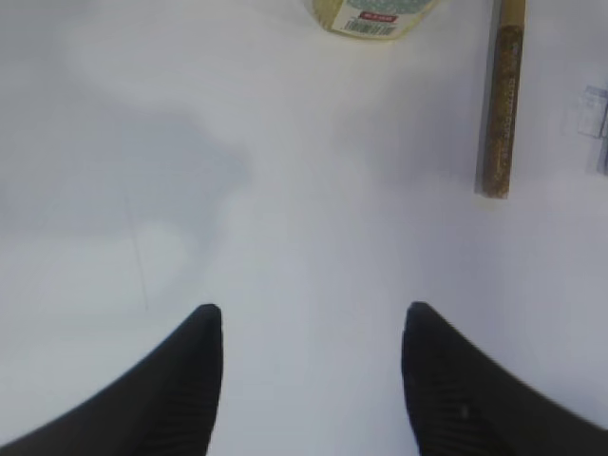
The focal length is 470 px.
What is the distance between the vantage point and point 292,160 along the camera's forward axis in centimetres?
26.3

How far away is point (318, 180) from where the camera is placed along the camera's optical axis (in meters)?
0.266

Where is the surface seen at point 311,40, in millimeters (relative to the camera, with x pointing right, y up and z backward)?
(4, 96, -261)

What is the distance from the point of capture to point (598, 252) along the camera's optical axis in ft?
0.960

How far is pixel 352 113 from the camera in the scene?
0.875 feet

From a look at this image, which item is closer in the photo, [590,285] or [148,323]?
[148,323]

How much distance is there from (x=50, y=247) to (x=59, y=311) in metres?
0.034

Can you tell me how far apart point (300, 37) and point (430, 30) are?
0.076 m

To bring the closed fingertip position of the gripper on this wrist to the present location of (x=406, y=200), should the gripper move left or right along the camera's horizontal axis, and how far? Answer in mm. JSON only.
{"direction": "right", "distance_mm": 58}

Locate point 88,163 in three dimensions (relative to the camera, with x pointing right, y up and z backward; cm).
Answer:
(-11.4, 2.6, -24.9)

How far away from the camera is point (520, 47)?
0.267 m

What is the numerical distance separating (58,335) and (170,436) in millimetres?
205

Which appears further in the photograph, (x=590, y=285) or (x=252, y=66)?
(x=590, y=285)

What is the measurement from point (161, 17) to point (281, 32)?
2.54 inches

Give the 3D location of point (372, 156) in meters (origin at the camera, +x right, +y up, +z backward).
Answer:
(0.040, 0.032, -0.270)

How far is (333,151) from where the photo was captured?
0.266 m

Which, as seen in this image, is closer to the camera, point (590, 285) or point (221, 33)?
point (221, 33)

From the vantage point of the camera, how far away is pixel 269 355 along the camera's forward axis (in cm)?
26.7

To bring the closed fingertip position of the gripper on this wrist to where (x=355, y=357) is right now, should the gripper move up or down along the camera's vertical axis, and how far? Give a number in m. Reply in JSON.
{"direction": "down", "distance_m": 0.053}

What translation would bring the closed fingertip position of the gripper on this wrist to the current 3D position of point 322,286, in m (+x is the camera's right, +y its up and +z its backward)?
(0.008, -0.011, -0.149)

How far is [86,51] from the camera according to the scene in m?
0.246

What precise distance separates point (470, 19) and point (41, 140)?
0.246 m

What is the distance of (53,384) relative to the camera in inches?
9.93

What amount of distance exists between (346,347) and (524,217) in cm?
13.3

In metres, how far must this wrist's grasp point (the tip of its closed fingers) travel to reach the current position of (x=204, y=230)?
0.151
